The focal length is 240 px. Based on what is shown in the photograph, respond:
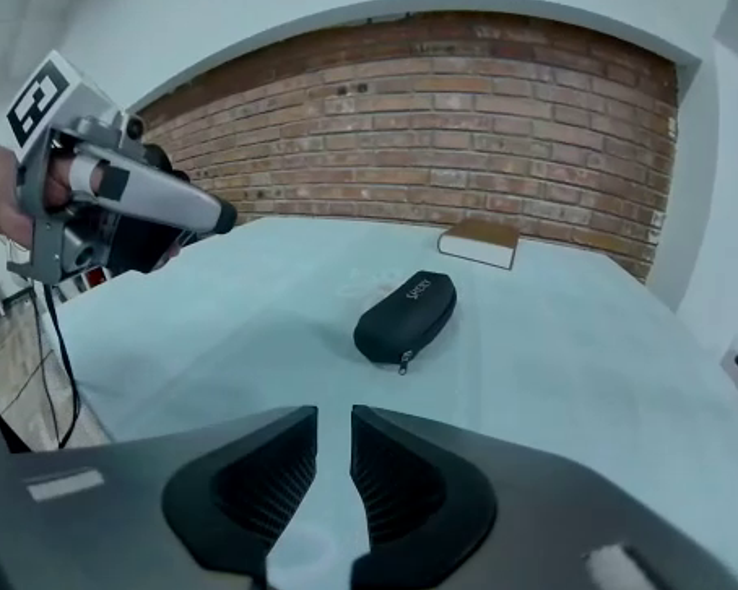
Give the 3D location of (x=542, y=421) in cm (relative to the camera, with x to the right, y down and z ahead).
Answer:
(15.6, 11.1, 18.7)

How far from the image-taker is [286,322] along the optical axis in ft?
1.00

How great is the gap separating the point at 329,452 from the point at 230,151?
3.776 ft

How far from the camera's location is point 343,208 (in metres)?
0.85

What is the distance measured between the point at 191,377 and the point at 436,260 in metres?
0.46

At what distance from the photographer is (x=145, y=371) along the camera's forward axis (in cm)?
20.2

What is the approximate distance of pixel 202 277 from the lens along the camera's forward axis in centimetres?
41.1

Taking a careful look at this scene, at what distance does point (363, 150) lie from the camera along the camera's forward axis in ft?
2.42

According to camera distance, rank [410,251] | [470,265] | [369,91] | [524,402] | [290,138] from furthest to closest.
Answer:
1. [290,138]
2. [369,91]
3. [410,251]
4. [470,265]
5. [524,402]

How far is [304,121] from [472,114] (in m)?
0.55

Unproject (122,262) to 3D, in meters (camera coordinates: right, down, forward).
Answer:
(-0.194, -0.025, 0.137)

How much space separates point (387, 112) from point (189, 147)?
3.176ft

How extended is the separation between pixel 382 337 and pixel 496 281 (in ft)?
0.98

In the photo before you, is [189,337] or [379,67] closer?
[189,337]

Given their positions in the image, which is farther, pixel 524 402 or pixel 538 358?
pixel 538 358

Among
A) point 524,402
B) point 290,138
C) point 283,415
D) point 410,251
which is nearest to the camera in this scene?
point 283,415

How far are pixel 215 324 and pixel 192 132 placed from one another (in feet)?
3.81

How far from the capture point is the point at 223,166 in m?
0.89

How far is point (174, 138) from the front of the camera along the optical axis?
0.88 m

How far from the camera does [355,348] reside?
26.8 centimetres

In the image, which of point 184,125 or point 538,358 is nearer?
point 538,358

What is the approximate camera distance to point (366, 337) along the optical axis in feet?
0.76

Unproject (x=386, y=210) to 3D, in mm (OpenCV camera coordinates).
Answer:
(62, -287, 812)
